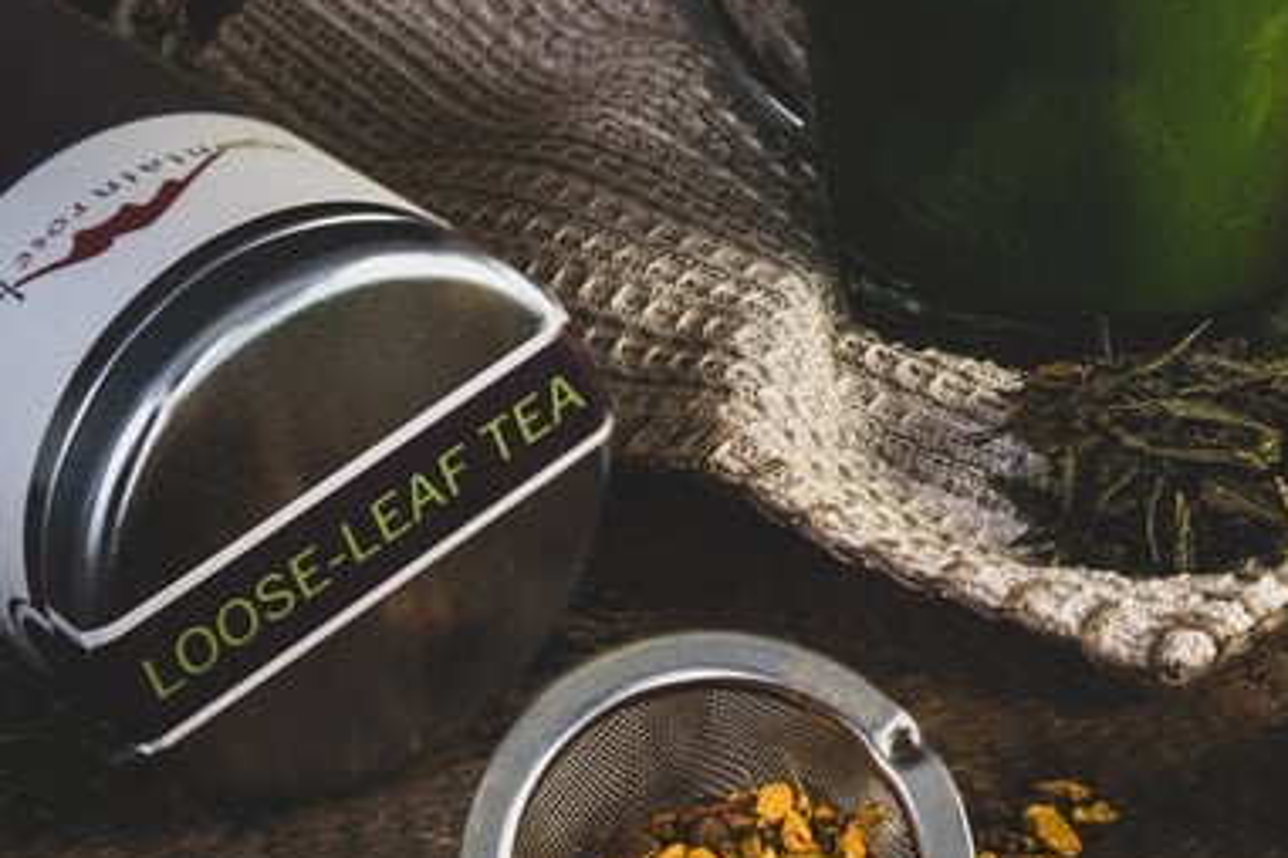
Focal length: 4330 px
Teleop here, how wide is the tin lid seen at (312, 501) so I can set the jaws? Report lengths in inches. Answer: 2.7 inches
